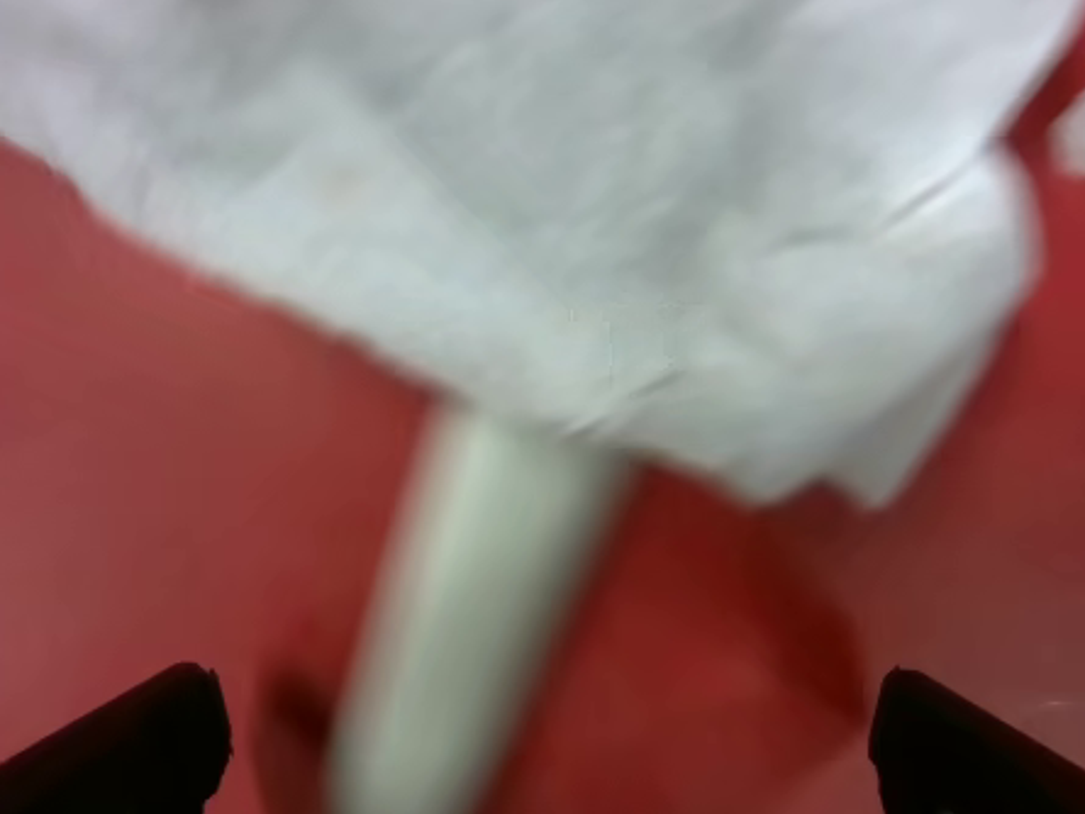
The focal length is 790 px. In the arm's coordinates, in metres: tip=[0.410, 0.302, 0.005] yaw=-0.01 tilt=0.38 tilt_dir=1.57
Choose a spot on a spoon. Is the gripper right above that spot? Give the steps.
Spoon: pixel (466, 617)
Going straight down, the gripper lands at: (542, 674)
Gap right in the image: about -0.010 m
Gap up in the image: about 0.008 m
Image right, in the arm's axes = (cos(yaw), sin(yaw)) = (cos(-0.01), sin(-0.01)) = (1.000, -0.010)
Image up, in the arm's axes = (-sin(yaw), cos(yaw)) = (0.010, 1.000)
Move = gap right * image right + gap up * image up = -0.010 * (1.000, -0.010) + 0.008 * (0.010, 1.000) = (-0.010, 0.008) m
Goal = tip + move = (0.410, 0.302) + (-0.010, 0.008) = (0.400, 0.310) m
Length of the move = sqrt((-0.010)^2 + 0.008^2) = 0.013 m
Lined up (within 0.02 m)? 0.013 < 0.02, so yes
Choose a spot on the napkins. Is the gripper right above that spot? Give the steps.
Napkins: pixel (501, 201)
Going straight down, the gripper lands at: (542, 674)
Gap right in the image: about -0.004 m
Gap up in the image: about 0.054 m
Image right, in the arm's axes = (cos(yaw), sin(yaw)) = (cos(-0.01), sin(-0.01)) = (1.000, -0.010)
Image up, in the arm's axes = (-sin(yaw), cos(yaw)) = (0.010, 1.000)
Move = gap right * image right + gap up * image up = -0.004 * (1.000, -0.010) + 0.054 * (0.010, 1.000) = (-0.003, 0.054) m
Goal = tip + move = (0.410, 0.302) + (-0.003, 0.054) = (0.407, 0.356) m
Length of the move = sqrt((-0.003)^2 + 0.054^2) = 0.054 m
Lined up (within 0.02 m)? 0.054 >= 0.02, so no
